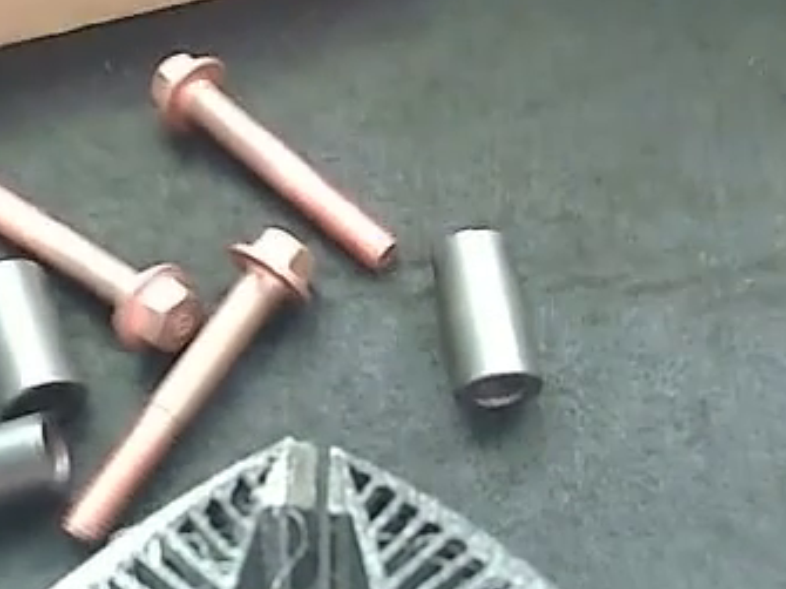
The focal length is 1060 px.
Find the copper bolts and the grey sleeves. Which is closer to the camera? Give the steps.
Copper bolts: at (285, 172), depth ≈ 25.4 cm
Grey sleeves: at (482, 317), depth ≈ 22.2 cm
Depths: 22.2 < 25.4
Answer: grey sleeves
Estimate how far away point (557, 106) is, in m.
0.264
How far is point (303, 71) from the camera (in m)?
0.282
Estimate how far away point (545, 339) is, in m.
0.233
